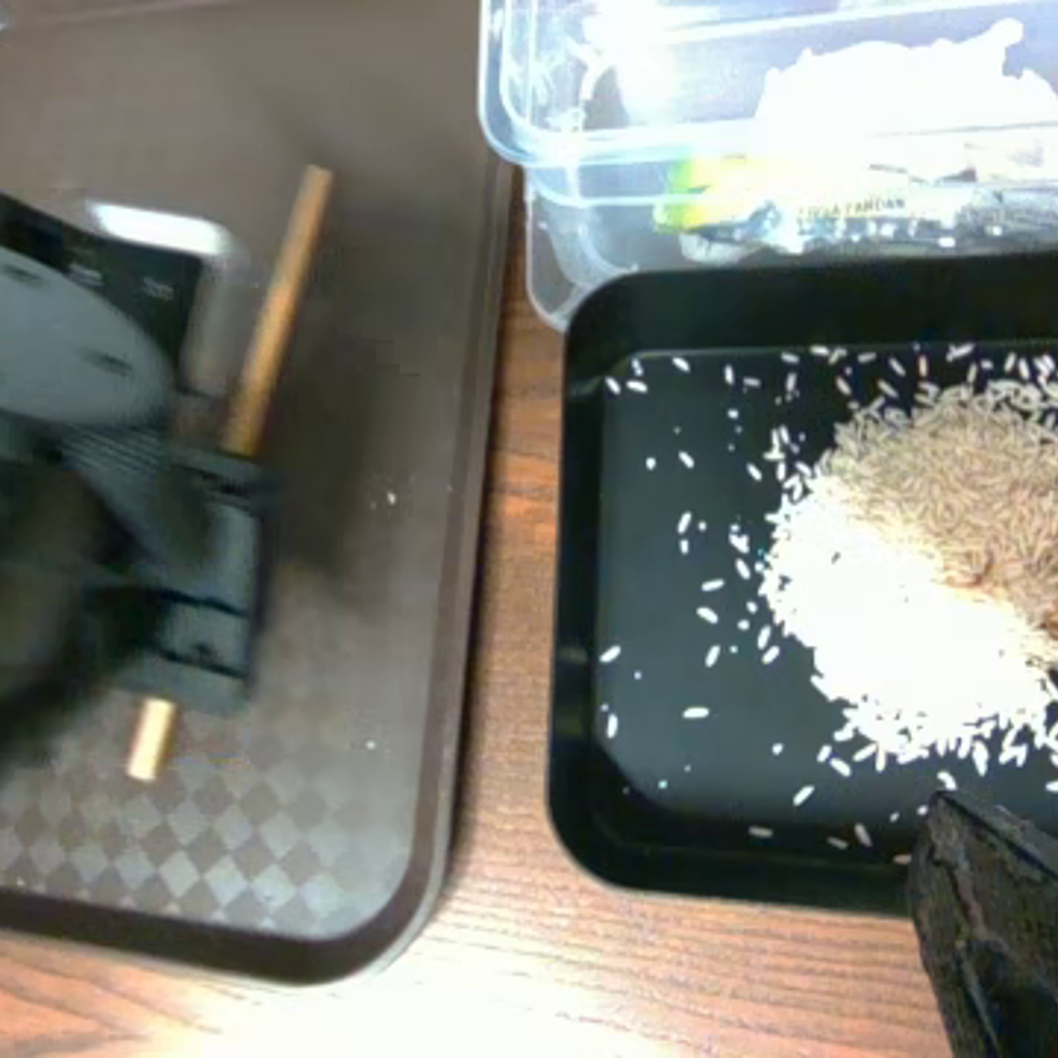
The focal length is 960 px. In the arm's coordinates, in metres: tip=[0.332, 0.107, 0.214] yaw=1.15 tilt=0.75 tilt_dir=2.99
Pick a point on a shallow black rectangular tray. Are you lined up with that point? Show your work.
Shallow black rectangular tray: pixel (662, 789)
Going straight down, the gripper lands at: (604, 832)
Gap right in the image ≈ 0.018 m
Gap up in the image ≈ 0.014 m
Image right, in the arm's axes = (cos(yaw), sin(yaw)) = (cos(1.15), sin(1.15)) = (0.408, 0.913)
Image up, in the arm's axes = (-sin(yaw), cos(yaw)) = (-0.913, 0.408)
Move = gap right × image right + gap up × image up = 0.018 × (0.408, 0.913) + 0.014 × (-0.913, 0.408) = (-0.005, 0.022) m
New position = tip + move = (0.332, 0.107) + (-0.005, 0.022) = (0.327, 0.129) m
Distance to move = √((-0.005)² + 0.022²) = 0.023 m
Lined up (within 0.02 m)? 0.023 ≥ 0.02, so no
